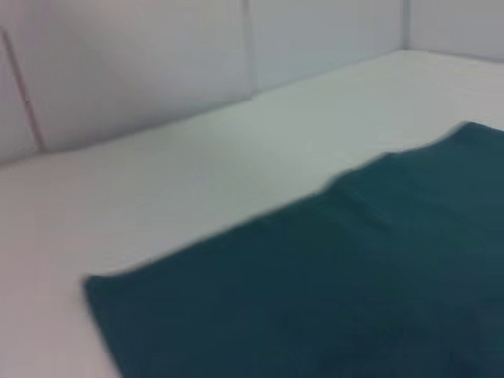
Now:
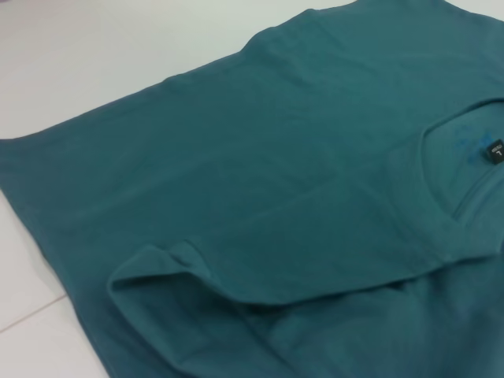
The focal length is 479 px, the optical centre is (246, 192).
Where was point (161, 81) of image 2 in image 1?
[246, 222]
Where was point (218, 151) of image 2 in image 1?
[301, 299]
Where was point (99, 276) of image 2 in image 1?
out of view
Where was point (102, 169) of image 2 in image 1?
[190, 312]
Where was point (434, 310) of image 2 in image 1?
out of view
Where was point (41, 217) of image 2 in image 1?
[133, 361]
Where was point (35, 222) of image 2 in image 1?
[127, 366]
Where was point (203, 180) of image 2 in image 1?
[286, 331]
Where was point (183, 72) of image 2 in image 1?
[267, 213]
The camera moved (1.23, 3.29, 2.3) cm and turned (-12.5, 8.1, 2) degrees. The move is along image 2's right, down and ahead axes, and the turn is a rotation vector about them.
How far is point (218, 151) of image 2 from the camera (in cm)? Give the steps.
Match in image 1: (301, 299)
Lens distortion: small
Without the rotation = (301, 299) rotated by (12.5, -8.1, -2) degrees = (234, 192)
Disparity in y = 192 - 151 = 41 px
Pixels from centre = 192 - 192 = 0 px
Depth = (focal length * move down - pixels from centre * move ahead) / disparity = (479 * 3.29 - 0 * 2.3) / 41 = (1575.91 - 0) / 41 = 1575.91 / 41 = 38.4 cm
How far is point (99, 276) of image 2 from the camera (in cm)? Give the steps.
Match in image 1: out of view, so can't triangulate
Estimated depth ≈ 30.1 cm
